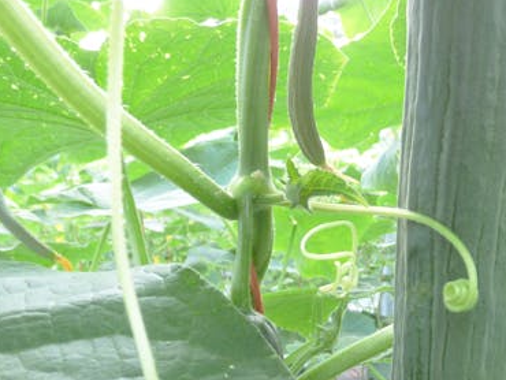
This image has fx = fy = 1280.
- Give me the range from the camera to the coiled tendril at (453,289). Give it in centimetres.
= 49.2
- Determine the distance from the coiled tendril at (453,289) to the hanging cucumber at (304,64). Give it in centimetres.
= 11.9
